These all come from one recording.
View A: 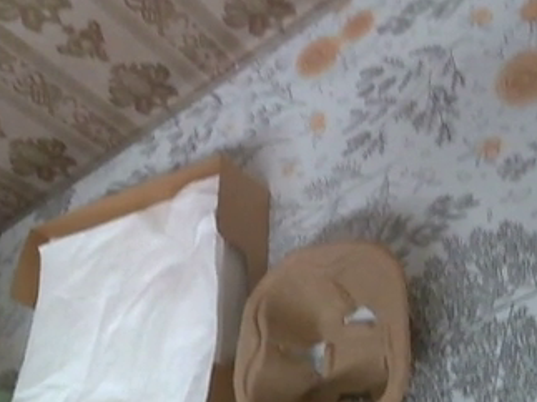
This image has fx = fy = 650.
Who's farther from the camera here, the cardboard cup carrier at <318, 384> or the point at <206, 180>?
point at <206, 180>
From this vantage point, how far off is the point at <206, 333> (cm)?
38.4
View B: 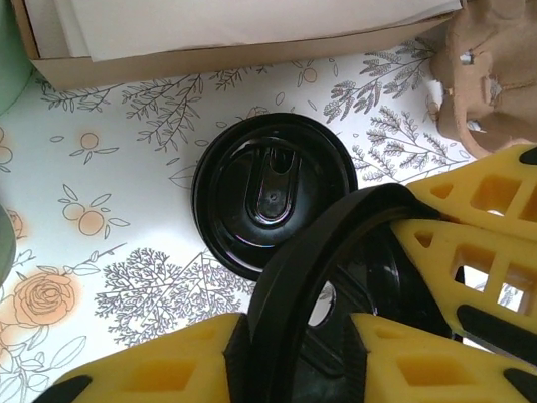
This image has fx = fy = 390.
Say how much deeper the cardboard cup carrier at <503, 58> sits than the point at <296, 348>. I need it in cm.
19.2
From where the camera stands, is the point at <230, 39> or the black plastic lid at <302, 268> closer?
black plastic lid at <302, 268>
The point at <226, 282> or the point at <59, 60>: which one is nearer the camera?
point at <59, 60>
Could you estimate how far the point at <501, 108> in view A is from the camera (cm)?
39.6
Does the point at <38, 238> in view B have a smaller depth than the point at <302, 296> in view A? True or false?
True
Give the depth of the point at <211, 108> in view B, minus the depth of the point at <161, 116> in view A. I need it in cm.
-41.3
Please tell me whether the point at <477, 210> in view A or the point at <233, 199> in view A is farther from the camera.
point at <233, 199> in view A
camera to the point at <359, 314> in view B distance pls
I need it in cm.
8.7
